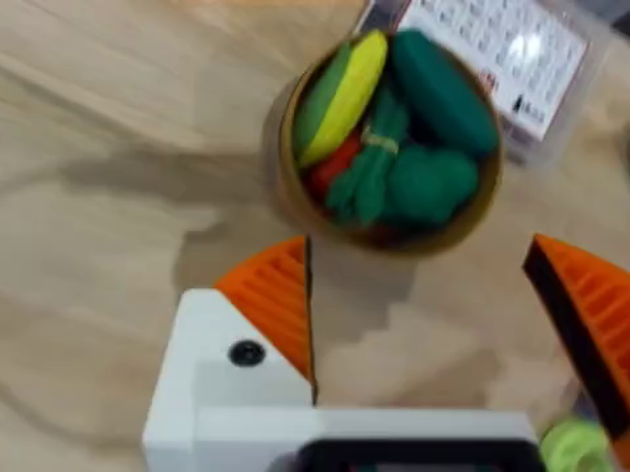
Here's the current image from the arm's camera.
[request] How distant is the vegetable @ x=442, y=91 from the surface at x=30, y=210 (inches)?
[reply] 10.6 in
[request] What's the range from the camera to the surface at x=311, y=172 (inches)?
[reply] 11.6 in
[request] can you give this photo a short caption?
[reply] open orange-tipped gripper near a bowl of toy vegetables
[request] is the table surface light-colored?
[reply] yes, it's a light, wood-look surface.
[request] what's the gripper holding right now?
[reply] it isn't holding anything; the jaws are open and empty.
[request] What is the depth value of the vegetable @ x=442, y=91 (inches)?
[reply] 10.9 in
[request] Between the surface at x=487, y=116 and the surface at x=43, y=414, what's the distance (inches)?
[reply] 13.6 in
